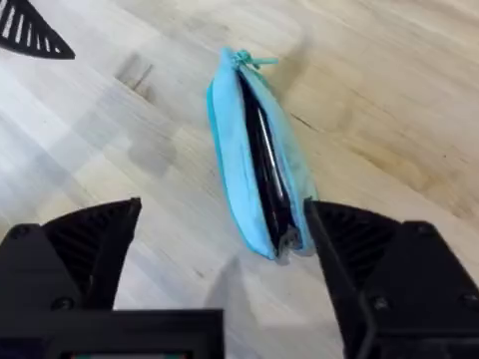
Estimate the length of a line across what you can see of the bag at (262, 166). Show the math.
Actual size ≈ 21.1 cm
Edges: (226, 47), (287, 247)
Apparent size = √((287 - 226)² + (247 - 47)²) = 209 px
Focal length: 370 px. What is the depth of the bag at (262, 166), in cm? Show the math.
Depth = focal length · actual size / apparent size = 370 · 21.1 / 209 = 37.4 cm
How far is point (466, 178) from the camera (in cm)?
37.7
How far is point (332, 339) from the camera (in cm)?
35.3
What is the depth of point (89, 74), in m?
0.516
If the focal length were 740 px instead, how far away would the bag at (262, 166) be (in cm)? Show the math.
Depth = focal length · actual size / apparent size = 740 · 21.1 / 209 = 74.7 cm
